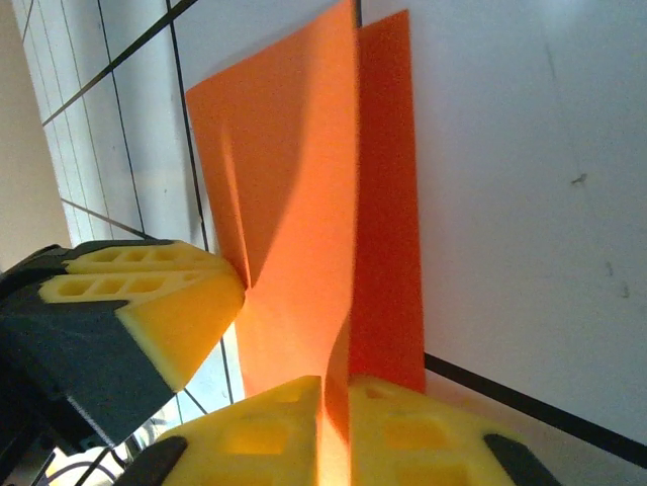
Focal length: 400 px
[request] Can you see whether pixel x=598, y=386 or pixel x=311, y=45 is farther from the camera? Use a full sentence.
[reply] Ranking pixel x=598, y=386 and pixel x=311, y=45 by depth, the farther comes out as pixel x=311, y=45.
[request] If you stretched a string from pixel x=151, y=96 straight to pixel x=311, y=45, how long would it be, in cm? Use a full sentence.
[reply] The Euclidean distance from pixel x=151, y=96 to pixel x=311, y=45 measures 12.5cm.
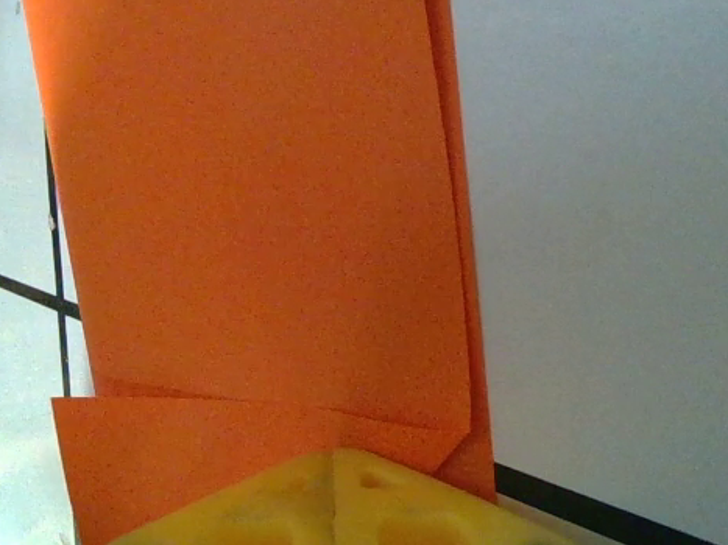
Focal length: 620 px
[request] Can you see whether pixel x=424, y=319 or pixel x=33, y=56 is farther from the camera? Use a full sentence.
[reply] Ranking pixel x=424, y=319 and pixel x=33, y=56 by depth, the farther comes out as pixel x=33, y=56.
[request] If you stretched a string from pixel x=424, y=319 straight to pixel x=289, y=128, how long would it be, in cm? Use a full sentence.
[reply] The Euclidean distance from pixel x=424, y=319 to pixel x=289, y=128 measures 3.5cm.
